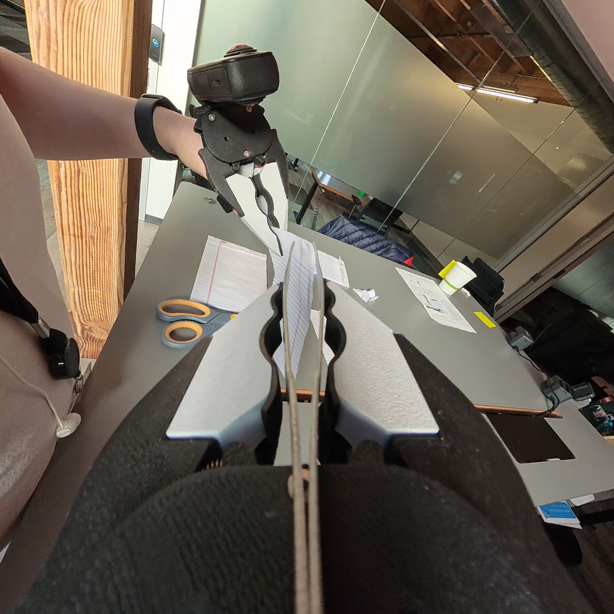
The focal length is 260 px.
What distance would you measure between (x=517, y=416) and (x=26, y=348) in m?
0.842

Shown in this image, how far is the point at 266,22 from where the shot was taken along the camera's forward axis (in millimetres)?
1509

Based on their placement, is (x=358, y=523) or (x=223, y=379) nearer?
(x=358, y=523)

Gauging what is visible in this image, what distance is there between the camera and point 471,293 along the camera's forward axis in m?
1.777

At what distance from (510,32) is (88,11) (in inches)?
99.13

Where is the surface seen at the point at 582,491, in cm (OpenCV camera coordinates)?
(54.8, 36.8, 51.3)

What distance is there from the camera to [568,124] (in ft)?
7.290

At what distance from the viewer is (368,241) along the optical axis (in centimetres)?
126.9

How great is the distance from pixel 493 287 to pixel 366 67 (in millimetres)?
1694

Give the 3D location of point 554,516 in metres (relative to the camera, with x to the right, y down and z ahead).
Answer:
(1.218, 1.030, 1.265)

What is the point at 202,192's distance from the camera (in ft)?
2.223

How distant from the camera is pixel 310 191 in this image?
3268 millimetres

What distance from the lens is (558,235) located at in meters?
3.216

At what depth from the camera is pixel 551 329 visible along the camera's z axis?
277.2cm

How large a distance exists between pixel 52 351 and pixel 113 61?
0.725 meters

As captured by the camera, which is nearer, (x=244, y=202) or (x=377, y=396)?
(x=377, y=396)

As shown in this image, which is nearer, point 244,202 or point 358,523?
point 358,523
